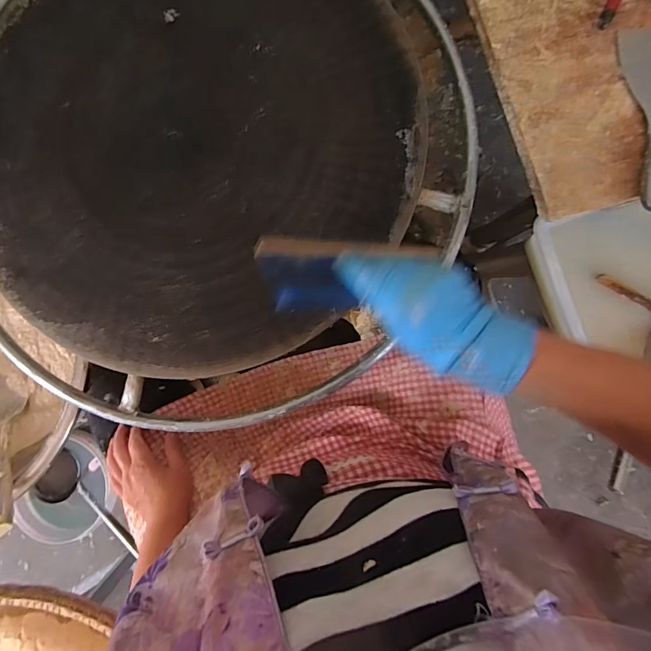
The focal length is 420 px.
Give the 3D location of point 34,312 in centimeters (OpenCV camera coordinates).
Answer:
(-36.0, -1.7, 48.2)

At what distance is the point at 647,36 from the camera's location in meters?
0.526

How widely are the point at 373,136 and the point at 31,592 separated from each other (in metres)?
0.833

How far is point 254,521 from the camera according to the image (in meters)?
0.294

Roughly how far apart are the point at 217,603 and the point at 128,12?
628 millimetres

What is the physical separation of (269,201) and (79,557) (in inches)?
42.89

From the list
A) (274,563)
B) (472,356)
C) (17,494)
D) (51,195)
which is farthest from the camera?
(17,494)

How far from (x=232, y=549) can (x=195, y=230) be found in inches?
13.63

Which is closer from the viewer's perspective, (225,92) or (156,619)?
(156,619)

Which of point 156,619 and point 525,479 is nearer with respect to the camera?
point 156,619

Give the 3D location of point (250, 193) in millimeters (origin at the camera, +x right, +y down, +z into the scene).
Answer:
(-92, -160, 487)

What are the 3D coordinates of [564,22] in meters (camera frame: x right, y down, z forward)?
(0.288, -0.372, 0.523)

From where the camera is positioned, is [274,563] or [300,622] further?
[274,563]

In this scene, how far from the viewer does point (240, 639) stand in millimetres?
233

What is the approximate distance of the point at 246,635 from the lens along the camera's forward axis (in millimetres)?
235

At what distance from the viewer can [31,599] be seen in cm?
62.9

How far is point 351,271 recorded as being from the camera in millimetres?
364

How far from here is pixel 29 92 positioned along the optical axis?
0.478m

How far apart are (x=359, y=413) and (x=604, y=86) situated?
0.501 metres

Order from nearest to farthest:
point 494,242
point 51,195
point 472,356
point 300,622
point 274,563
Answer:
point 300,622, point 274,563, point 472,356, point 51,195, point 494,242

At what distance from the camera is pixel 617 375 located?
13.65 inches

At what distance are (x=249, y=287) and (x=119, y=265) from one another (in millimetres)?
161

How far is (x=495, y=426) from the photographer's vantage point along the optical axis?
569 millimetres
